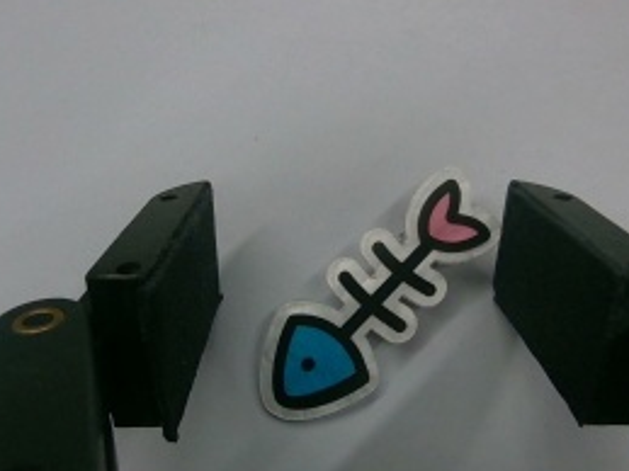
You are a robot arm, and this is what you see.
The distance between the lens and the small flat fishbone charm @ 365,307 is 10.1 centimetres.
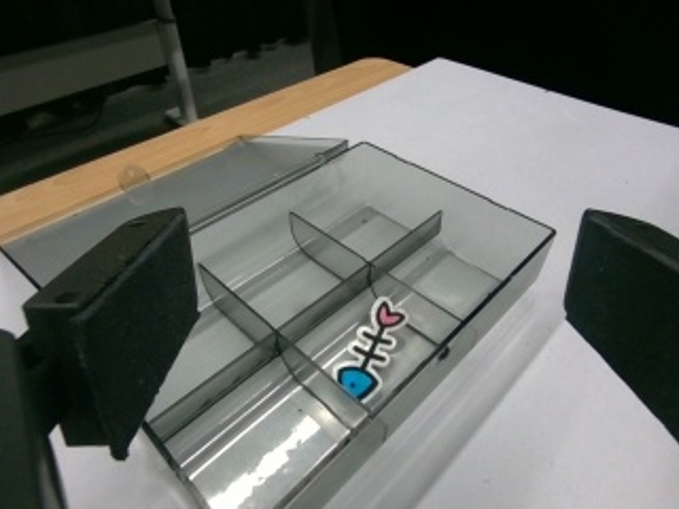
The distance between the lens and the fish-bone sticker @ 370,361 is 20.3 centimetres.
